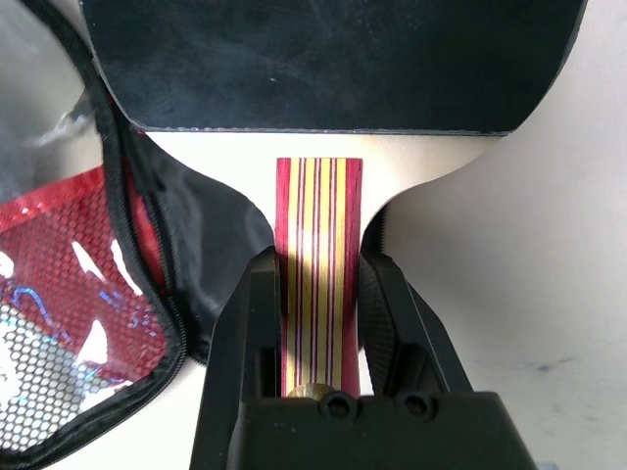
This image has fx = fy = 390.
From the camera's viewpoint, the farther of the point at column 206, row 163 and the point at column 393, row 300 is the point at column 206, row 163.
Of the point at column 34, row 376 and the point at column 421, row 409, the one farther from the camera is the point at column 34, row 376.
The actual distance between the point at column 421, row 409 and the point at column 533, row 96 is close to 9 centimetres.
